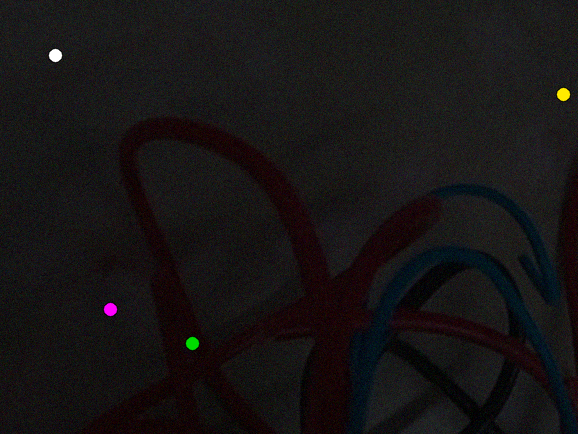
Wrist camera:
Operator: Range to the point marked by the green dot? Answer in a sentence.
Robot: From the lens, the point marked by the green dot is about 13.8 cm away.
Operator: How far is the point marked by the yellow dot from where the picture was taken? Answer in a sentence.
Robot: The camera depth at the point marked by the yellow dot is 16.3 cm.
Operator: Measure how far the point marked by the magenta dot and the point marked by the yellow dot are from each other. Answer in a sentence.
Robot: Between the point marked by the magenta dot and the point marked by the yellow dot, the distance is 10.3 cm.
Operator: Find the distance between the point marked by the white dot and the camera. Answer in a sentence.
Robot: Seen from the camera, the point marked by the white dot lies at a depth of 13.8 cm.
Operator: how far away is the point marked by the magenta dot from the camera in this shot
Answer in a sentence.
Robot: The range from the camera to the point marked by the magenta dot is 13.6 cm.
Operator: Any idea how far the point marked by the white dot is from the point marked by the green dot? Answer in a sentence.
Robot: The estimated distance from the point marked by the green dot to the point marked by the white dot is 5.7 cm.
